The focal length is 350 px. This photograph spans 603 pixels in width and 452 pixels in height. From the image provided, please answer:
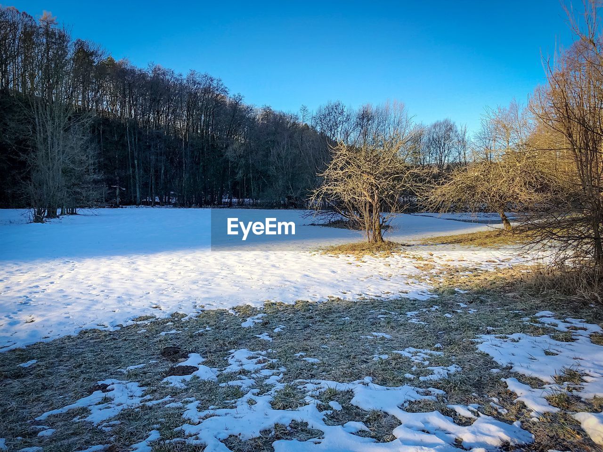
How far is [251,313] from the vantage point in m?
5.63

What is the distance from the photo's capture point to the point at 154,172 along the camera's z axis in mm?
38312

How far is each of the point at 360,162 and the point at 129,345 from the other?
8.74m

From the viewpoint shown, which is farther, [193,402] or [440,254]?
[440,254]

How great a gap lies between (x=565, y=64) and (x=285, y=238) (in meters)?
11.9

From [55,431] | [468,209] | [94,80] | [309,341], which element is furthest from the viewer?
[94,80]

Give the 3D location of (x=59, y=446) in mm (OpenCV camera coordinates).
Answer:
(-1705, 1552, 2434)

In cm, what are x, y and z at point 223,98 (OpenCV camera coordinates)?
(-993, -1624, 4400)

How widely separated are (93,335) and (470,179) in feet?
43.2

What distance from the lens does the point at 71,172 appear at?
21875mm

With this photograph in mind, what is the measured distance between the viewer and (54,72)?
70.0 ft

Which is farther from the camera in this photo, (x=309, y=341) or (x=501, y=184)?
(x=501, y=184)

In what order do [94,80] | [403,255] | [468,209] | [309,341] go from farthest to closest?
[94,80], [468,209], [403,255], [309,341]

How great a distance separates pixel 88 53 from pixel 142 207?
14614mm

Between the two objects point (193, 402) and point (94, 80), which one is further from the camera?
point (94, 80)

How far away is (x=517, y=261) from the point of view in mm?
9672

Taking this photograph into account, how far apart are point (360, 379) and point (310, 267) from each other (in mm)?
5858

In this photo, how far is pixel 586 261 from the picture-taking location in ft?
18.2

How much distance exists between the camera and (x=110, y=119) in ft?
122

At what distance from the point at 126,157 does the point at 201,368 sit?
125 feet

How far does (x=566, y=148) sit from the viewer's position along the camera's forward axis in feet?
16.6

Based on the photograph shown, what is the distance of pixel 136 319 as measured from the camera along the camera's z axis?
5371 mm

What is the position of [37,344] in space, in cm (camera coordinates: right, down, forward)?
(-341, 154, 446)
